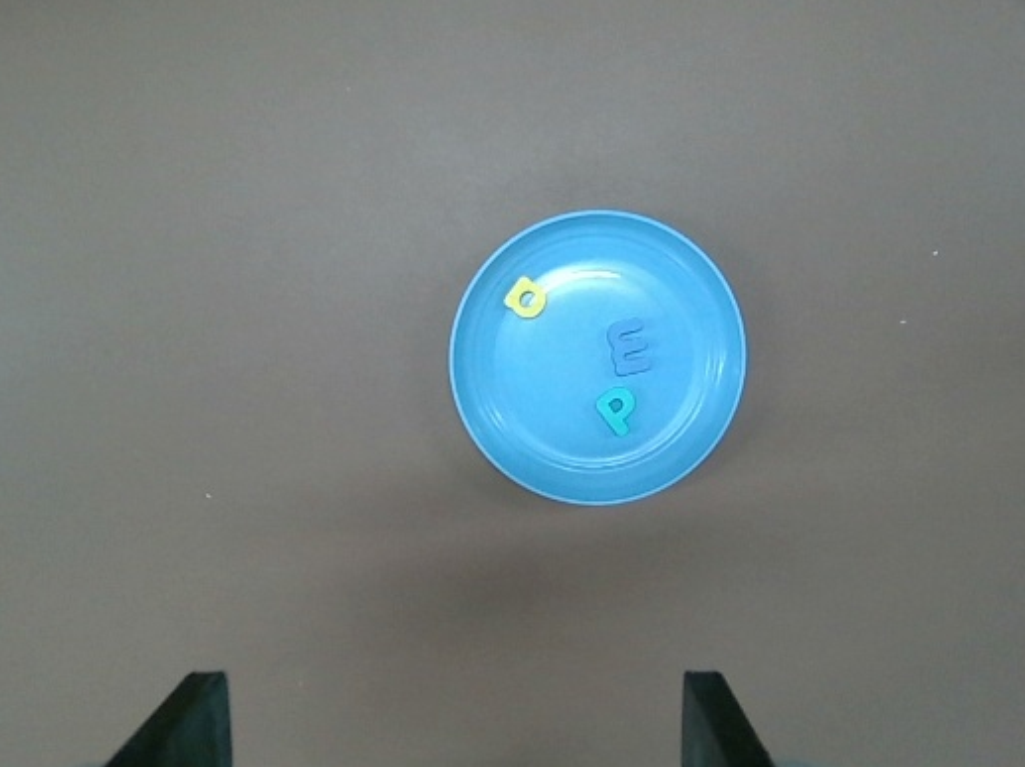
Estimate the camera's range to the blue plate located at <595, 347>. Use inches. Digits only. 20.8
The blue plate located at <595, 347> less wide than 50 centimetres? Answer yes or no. Yes.
